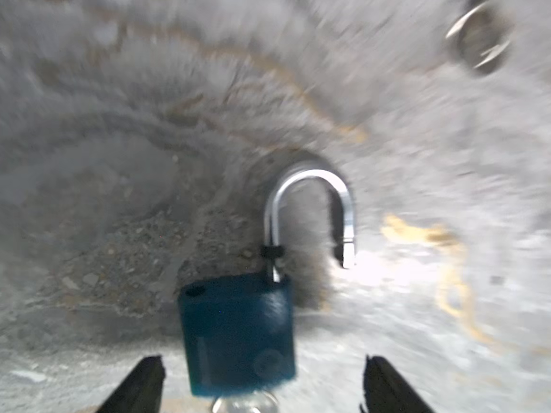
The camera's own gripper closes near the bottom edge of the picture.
Lining up with the small blue padlock at pixel <235, 312> — what's the left/right and up/down move for the gripper? left: 0.8 centimeters / up: 1.2 centimeters
Range to the small blue padlock at pixel <235, 312>? 10.1 centimeters
